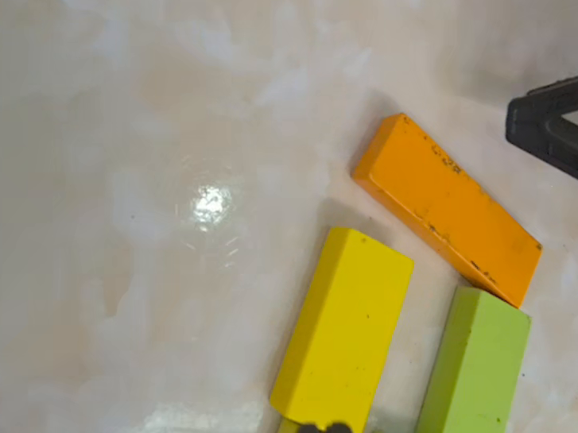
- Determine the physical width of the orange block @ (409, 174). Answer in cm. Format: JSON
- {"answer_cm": 3.1}
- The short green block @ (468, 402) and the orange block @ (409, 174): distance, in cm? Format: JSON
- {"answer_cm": 8.2}
